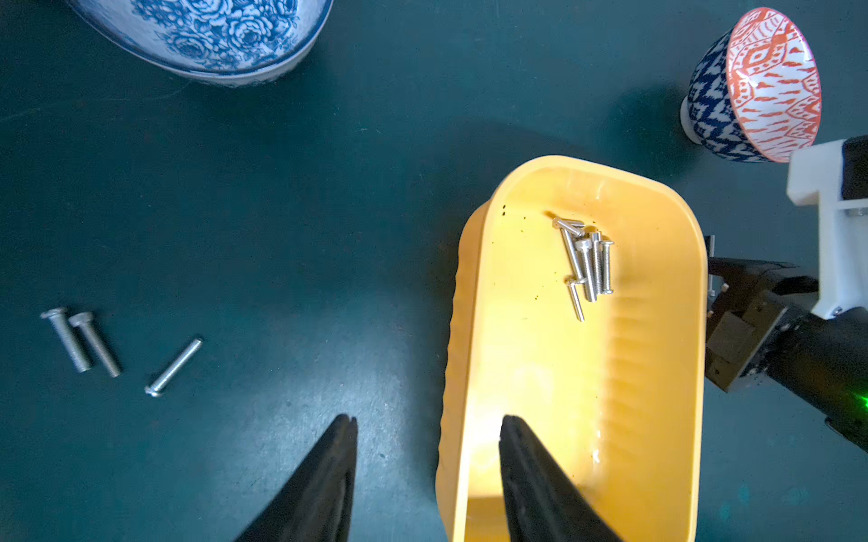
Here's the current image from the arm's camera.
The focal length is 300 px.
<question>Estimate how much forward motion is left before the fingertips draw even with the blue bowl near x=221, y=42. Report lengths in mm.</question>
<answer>115</answer>
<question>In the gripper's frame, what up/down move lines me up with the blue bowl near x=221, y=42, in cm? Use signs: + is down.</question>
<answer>-11.1</answer>
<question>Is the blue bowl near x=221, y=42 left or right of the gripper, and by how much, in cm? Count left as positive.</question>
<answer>10.1</answer>
